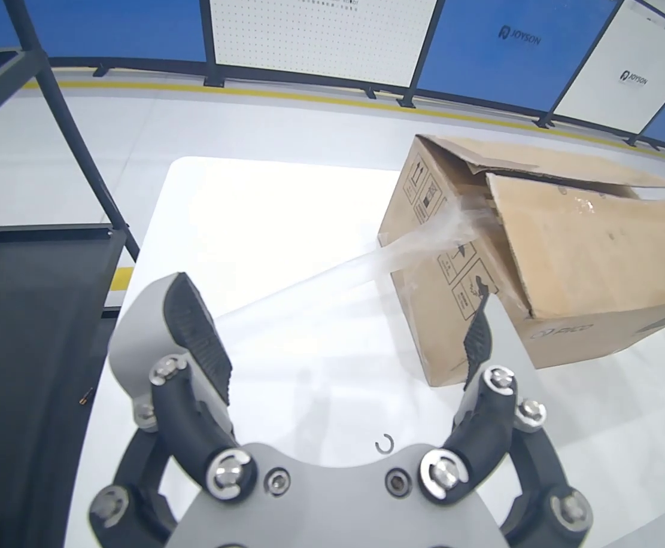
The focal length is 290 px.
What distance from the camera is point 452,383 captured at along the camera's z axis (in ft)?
0.99

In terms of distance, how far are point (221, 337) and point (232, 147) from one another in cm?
154.3

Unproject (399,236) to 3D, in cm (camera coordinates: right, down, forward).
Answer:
(8.6, -4.8, 36.4)

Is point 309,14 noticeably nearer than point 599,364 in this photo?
No

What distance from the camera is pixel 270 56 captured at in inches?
76.63

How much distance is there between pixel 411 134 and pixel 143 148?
1654mm

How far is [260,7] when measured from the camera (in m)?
1.72

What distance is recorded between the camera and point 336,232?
440mm

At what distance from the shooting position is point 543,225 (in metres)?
0.21

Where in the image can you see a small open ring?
[383,443]

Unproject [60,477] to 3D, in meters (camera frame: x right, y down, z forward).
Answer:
(-0.369, 0.275, 0.355)

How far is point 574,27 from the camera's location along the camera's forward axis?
1.94 metres

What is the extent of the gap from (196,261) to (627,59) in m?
3.70

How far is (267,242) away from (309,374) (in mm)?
196

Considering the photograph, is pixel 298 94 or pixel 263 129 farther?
pixel 298 94

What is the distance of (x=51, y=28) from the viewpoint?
1.59 meters

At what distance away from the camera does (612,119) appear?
258.4cm
